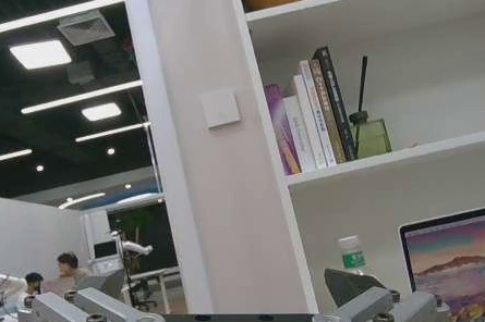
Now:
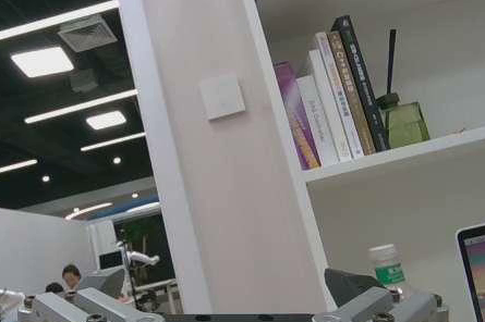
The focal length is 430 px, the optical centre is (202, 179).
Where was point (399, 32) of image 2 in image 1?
[369, 58]
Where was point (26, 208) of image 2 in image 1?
[21, 197]
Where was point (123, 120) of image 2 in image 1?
[118, 112]
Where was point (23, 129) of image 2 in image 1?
[20, 120]
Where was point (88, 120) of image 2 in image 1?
[84, 111]
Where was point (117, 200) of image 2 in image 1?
[109, 191]
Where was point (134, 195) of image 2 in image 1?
[127, 186]
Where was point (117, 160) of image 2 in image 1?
[111, 151]
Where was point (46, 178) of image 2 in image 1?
[40, 168]
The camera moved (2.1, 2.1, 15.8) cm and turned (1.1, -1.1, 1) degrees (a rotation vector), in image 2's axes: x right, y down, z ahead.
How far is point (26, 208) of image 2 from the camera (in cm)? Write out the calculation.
Match in image 1: (21, 197)
Lens distortion: small
Without the rotation = (21, 197) rotated by (-1.1, 1.1, -1) degrees = (31, 208)
Shift in x = 31 − 26 = 5 px, too small to triangulate
Depth ≈ 665.0 cm
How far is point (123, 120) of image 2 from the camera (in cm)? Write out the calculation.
Match in image 1: (118, 112)
Lens distortion: small
Without the rotation = (118, 112) rotated by (-1.1, 1.1, -1) degrees = (126, 122)
Shift in x = 126 − 123 = 3 px, too small to triangulate
Depth ≈ 654.8 cm
